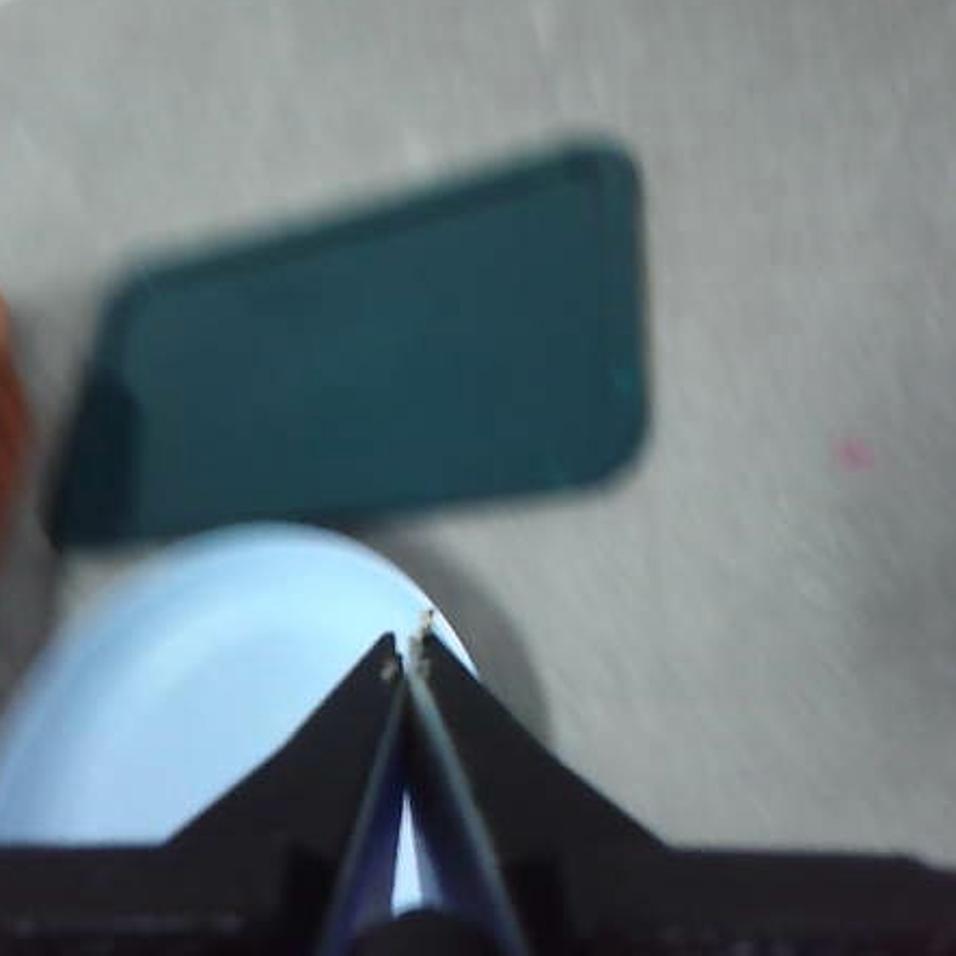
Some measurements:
Is the blue plate at (x=190, y=672) hovering to the left of the claw?
yes
moving the gripper 4 inches forward: do the fingertips end up short of the blue plate at (x=190, y=672)?
yes
